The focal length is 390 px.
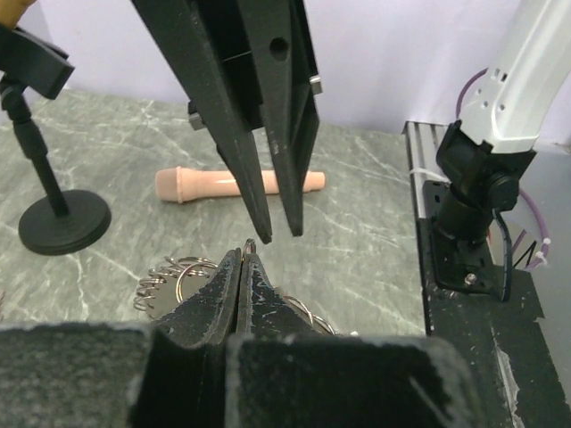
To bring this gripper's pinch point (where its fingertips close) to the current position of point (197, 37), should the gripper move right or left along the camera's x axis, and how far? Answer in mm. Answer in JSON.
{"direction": "left", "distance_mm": 20}

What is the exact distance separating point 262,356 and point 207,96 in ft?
0.493

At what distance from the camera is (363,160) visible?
0.636m

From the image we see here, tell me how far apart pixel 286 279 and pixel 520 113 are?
287mm

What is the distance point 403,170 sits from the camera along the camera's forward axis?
62.4 centimetres

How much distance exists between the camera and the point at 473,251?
479 mm

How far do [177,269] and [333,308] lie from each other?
0.595ft

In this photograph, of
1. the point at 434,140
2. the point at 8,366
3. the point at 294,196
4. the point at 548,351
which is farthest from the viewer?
the point at 434,140

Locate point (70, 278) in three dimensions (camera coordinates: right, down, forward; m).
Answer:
(-0.244, 0.073, 0.420)

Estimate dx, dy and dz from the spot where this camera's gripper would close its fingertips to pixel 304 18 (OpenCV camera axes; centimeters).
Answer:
(2.5, -11.5, 4.2)

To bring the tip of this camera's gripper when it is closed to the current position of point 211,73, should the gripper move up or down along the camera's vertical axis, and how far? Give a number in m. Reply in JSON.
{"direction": "up", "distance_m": 0.078}

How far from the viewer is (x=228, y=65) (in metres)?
0.178

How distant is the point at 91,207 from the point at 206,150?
0.211 meters

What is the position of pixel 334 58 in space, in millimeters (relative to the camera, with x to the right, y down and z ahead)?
(84, -273, 682)

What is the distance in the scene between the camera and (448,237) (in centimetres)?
49.6

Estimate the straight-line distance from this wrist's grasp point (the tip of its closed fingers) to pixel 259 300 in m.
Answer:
0.055

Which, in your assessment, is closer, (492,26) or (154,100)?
(492,26)

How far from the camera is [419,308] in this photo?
0.431 m

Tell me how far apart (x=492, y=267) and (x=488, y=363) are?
0.127m

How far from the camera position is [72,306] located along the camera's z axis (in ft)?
1.291

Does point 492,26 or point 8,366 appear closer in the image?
point 8,366

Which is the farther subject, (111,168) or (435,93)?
(435,93)

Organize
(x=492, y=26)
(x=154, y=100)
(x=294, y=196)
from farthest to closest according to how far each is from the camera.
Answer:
(x=154, y=100) > (x=492, y=26) > (x=294, y=196)

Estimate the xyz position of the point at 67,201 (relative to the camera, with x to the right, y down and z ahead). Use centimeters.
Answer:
(-28.5, -1.6, 48.4)

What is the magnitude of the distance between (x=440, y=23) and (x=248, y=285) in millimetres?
659

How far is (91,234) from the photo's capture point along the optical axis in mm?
457

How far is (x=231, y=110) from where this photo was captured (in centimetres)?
16.9
